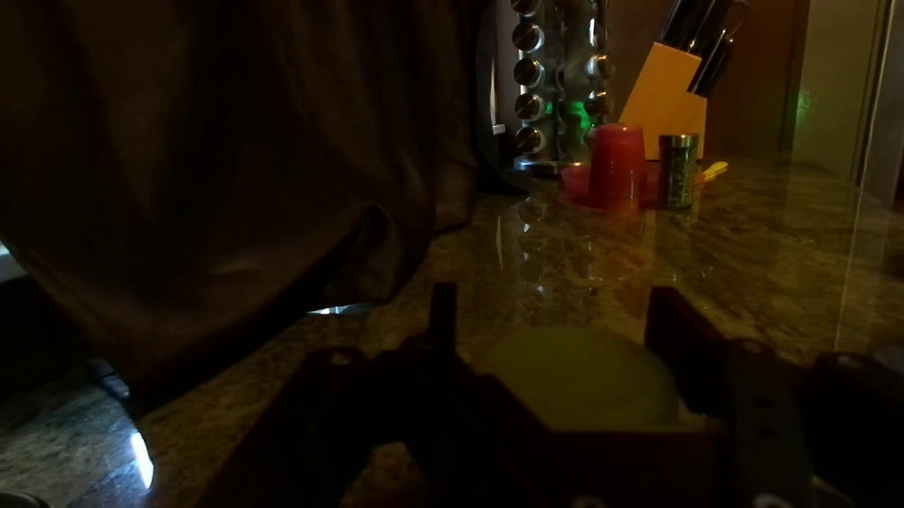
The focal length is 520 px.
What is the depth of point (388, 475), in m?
0.23
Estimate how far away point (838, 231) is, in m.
0.52
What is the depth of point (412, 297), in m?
0.42
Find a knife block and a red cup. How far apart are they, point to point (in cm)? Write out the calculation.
Knife block: pixel (664, 108), depth ≈ 96.6 cm
Red cup: pixel (616, 157), depth ≈ 64.9 cm
Gap in the image plane ≈ 24.1 cm
Depth gap = 96.6 - 64.9 = 31.7 cm
Distance = √(gap in the image plane² + depth gap²) = √(24.1² + 31.7²) = 39.8 cm
